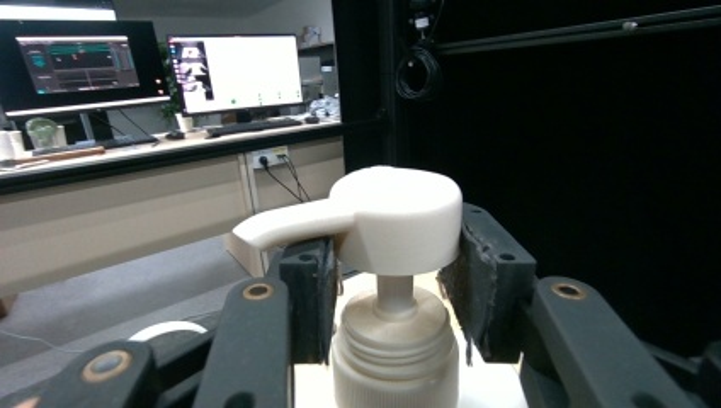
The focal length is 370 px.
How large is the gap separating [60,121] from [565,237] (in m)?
2.09

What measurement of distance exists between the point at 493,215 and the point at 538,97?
1.378 feet

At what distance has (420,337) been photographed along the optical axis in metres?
0.08

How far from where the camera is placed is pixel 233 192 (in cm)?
166.7

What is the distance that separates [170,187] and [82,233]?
1.131 feet

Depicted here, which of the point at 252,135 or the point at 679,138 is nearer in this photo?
the point at 679,138

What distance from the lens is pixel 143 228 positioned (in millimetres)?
1481

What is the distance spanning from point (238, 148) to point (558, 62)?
3.170 feet

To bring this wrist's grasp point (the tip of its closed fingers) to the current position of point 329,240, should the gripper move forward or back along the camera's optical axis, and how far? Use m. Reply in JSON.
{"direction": "back", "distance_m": 0.027}

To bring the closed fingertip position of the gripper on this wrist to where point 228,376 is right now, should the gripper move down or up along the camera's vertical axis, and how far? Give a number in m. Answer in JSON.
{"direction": "down", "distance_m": 0.017}

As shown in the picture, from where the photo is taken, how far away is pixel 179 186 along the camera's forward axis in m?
1.52

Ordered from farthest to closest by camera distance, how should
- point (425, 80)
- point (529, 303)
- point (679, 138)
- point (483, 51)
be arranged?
point (425, 80) → point (483, 51) → point (679, 138) → point (529, 303)

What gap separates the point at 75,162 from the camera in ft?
3.04

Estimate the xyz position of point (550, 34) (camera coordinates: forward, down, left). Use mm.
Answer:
(991, -459, -513)

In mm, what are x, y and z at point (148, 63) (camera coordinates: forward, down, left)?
(1707, -656, 985)

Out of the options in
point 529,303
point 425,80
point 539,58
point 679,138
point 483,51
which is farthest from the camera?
point 425,80

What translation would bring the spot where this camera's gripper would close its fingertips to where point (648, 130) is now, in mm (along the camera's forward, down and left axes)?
(791, -192, -704)

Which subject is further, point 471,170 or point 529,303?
point 471,170

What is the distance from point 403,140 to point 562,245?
0.67m

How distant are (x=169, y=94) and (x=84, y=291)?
114.1 centimetres

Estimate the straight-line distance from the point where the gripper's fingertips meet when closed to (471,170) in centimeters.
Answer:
127.6

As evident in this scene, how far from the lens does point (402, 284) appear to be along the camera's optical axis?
8.6 cm

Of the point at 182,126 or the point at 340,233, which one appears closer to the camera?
the point at 340,233

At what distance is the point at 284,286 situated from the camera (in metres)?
0.07

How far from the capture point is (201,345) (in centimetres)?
6.9

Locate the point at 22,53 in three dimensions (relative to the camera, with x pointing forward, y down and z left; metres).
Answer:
(1.430, -0.588, 1.313)

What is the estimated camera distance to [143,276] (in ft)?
6.75
